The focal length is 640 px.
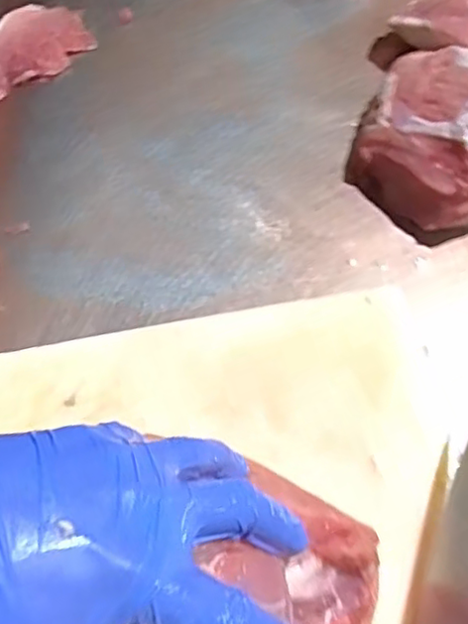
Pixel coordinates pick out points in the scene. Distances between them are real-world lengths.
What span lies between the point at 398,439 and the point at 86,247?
358 millimetres

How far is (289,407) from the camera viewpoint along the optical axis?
14.91 inches

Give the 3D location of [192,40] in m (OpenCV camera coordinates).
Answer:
(-0.047, -0.313, 0.723)

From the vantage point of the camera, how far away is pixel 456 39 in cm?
59.7

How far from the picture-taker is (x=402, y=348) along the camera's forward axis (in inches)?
15.51

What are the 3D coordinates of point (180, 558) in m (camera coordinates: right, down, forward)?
(-0.018, 0.084, 0.226)

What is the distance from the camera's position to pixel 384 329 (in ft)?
1.31

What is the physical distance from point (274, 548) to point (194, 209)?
39.6 centimetres

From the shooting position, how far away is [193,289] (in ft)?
1.90

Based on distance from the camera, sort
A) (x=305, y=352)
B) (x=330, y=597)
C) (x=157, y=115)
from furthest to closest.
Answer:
(x=157, y=115) > (x=305, y=352) > (x=330, y=597)

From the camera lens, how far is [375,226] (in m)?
0.60

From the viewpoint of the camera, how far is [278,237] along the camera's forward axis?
1.944 ft

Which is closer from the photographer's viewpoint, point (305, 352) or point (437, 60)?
point (305, 352)

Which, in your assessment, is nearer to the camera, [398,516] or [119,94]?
[398,516]

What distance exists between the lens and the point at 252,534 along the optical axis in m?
0.26

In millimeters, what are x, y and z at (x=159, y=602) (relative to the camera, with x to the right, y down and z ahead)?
(-24, 94, 217)

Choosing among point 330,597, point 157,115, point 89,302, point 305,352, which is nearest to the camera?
point 330,597

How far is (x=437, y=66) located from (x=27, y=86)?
43.7 cm

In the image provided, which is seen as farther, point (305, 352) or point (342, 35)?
point (342, 35)

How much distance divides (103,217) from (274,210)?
0.17 metres

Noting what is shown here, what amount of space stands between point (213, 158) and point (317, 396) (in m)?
0.34

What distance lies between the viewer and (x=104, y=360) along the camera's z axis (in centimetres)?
39.6

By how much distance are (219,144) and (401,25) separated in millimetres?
229
